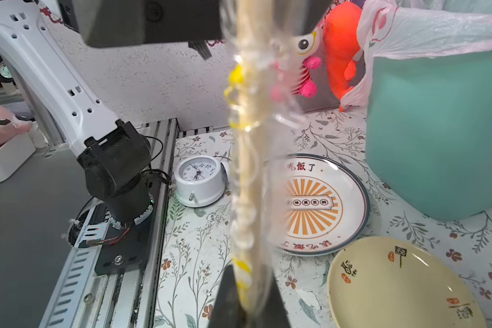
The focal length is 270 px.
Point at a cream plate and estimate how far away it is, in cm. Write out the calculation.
Position in the image: (404, 307)
Edge pixels: (330, 306), (479, 306)
Apparent size = 479 - 330 = 149 px
Physical size ~ 15.2 cm
Distance = focal length * physical size / apparent size = 270 * 15.2 / 149 = 27.5 cm
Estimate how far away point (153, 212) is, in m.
0.450
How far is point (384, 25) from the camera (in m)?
0.338
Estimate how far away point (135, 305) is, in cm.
34.3
